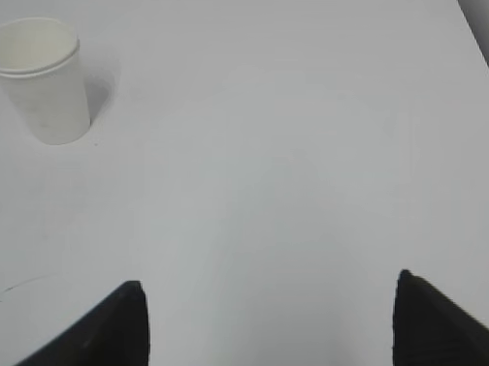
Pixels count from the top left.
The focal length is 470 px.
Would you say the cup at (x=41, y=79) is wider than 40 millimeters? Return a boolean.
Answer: True
